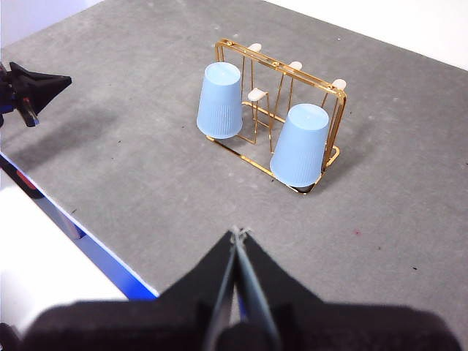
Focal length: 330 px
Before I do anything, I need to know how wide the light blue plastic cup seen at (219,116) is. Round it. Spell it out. Six centimetres
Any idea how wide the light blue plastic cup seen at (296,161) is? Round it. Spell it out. Seven centimetres
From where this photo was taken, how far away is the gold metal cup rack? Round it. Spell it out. Fifty-six centimetres
